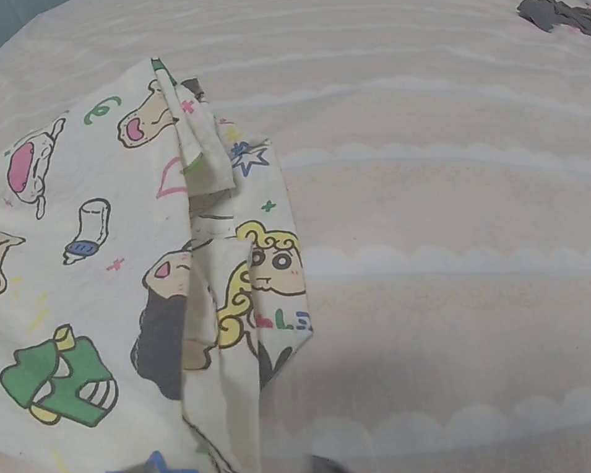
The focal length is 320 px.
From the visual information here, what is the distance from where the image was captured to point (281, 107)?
0.236m

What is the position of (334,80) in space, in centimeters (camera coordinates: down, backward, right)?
(-12.7, -25.9, 3.5)

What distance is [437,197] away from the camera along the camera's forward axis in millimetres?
179

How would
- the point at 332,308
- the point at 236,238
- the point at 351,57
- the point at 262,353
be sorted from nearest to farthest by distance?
the point at 262,353 < the point at 332,308 < the point at 236,238 < the point at 351,57

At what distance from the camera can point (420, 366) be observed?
120 millimetres

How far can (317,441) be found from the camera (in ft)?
0.333

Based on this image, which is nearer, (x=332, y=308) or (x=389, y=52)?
(x=332, y=308)

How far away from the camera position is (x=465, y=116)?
0.227 meters

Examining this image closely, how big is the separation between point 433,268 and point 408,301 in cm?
2.3

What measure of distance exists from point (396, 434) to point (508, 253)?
0.109m

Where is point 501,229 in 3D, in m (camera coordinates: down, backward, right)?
(-0.007, -0.166, 0.112)

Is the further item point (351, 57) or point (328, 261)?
point (351, 57)

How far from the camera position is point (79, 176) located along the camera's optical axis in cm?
14.3

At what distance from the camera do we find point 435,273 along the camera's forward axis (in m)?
0.148

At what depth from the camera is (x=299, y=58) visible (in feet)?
0.948

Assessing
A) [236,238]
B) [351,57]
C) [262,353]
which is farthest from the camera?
[351,57]

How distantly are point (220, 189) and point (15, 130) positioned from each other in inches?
12.14

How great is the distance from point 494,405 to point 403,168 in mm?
133

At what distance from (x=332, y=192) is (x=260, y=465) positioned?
13.8 cm

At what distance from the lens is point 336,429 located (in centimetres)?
10.5

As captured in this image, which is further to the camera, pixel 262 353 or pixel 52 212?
pixel 52 212

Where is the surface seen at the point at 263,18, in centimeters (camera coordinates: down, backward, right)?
(-27.4, -37.3, -2.8)

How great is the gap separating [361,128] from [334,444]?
186mm
